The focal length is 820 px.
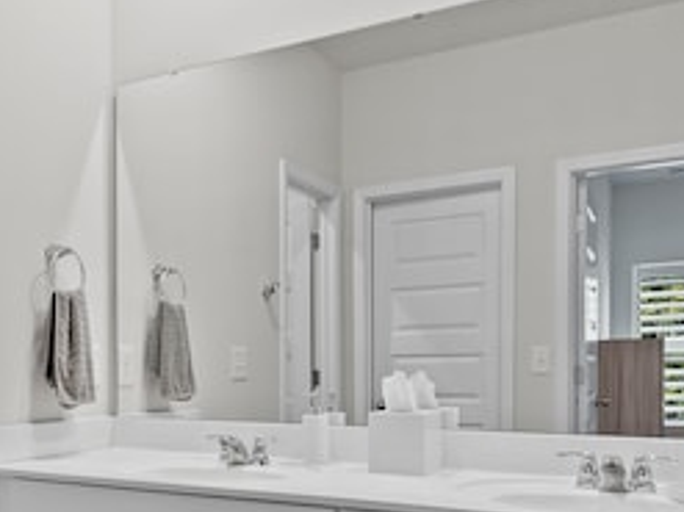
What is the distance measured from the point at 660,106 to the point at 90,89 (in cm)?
155

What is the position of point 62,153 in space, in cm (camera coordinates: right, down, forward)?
(-82, -29, 234)

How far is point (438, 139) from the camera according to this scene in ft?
7.13

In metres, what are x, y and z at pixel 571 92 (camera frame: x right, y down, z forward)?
(0.51, -0.36, 2.06)

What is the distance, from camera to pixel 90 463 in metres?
2.00

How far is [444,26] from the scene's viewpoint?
220cm

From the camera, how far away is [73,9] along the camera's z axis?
2.46 metres

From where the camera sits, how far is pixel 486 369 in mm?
2047

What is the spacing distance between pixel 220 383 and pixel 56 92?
37.8 inches

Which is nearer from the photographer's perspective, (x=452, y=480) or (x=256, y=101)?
(x=452, y=480)

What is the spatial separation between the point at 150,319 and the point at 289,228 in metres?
0.54

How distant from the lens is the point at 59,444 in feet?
7.09

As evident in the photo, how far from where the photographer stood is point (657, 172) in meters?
1.98

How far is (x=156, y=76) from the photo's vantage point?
254 centimetres

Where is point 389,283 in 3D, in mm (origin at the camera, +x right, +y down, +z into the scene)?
(110, 79, 2165)

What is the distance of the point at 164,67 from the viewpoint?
254cm

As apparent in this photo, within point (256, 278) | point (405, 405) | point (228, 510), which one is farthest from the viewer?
point (256, 278)

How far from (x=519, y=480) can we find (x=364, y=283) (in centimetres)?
64

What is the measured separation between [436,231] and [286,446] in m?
0.69

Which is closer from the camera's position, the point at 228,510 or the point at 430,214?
the point at 228,510

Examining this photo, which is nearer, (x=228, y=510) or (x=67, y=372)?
(x=228, y=510)

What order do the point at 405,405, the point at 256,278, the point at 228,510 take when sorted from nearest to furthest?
the point at 228,510
the point at 405,405
the point at 256,278

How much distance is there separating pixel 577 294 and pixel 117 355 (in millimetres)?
1318
